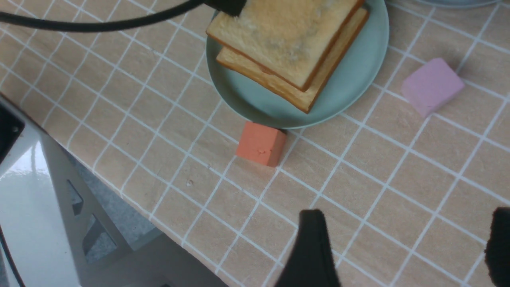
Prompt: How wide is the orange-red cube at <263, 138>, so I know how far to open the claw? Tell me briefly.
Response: Edge to edge, the orange-red cube at <263, 138> spans 1.7 inches.

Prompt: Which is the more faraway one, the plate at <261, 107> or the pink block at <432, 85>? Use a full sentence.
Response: Of the plate at <261, 107> and the pink block at <432, 85>, the one farther from the camera is the plate.

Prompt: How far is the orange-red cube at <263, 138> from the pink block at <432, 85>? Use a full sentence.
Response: Going straight from the orange-red cube at <263, 138> to the pink block at <432, 85> covers 6.1 inches.

